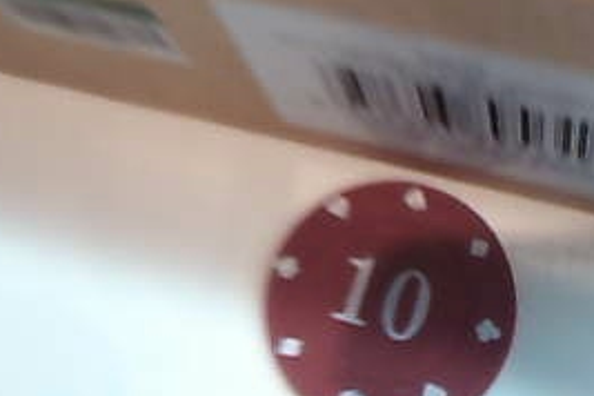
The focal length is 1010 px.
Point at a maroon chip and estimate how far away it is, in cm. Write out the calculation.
Pixel: (390, 281)
Edges: (265, 308), (515, 308)
Apparent size = 515 - 265 = 250 px
Real size: about 3.8 cm
Depth = focal length * real size / apparent size = 1010 * 3.8 / 250 = 15.4 cm
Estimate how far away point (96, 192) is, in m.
0.17
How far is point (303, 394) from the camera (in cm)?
15.1
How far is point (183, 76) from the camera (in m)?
0.15
